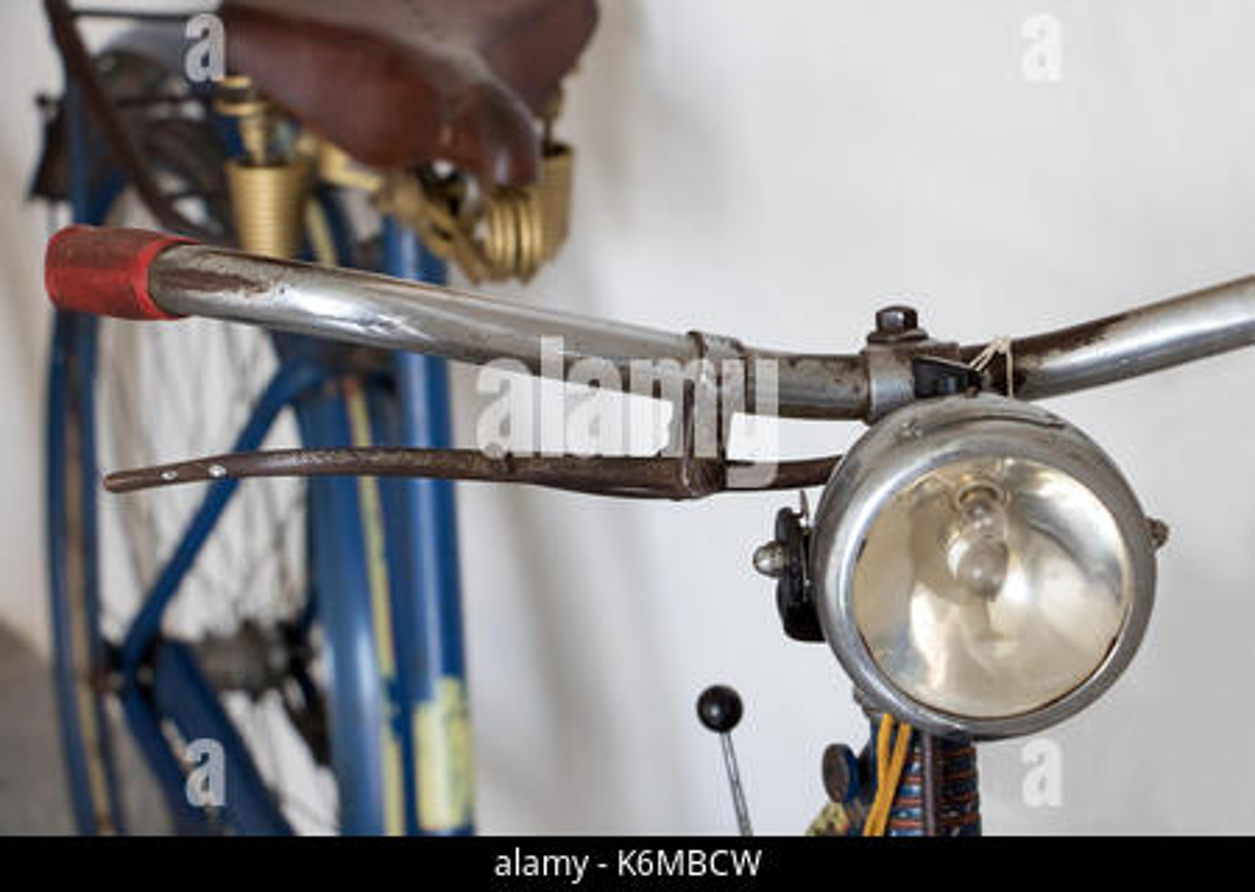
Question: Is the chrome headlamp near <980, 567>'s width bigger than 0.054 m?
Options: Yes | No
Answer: Yes

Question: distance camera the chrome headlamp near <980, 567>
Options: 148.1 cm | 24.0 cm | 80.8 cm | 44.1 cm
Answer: 80.8 cm

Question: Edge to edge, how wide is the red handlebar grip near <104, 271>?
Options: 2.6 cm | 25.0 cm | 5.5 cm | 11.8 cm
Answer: 2.6 cm

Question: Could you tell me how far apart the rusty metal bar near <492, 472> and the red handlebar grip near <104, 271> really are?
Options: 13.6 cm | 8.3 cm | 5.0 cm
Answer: 13.6 cm

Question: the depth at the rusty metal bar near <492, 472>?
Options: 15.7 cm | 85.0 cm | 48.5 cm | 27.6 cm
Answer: 85.0 cm

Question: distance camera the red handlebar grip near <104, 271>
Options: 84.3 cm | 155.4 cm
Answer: 84.3 cm

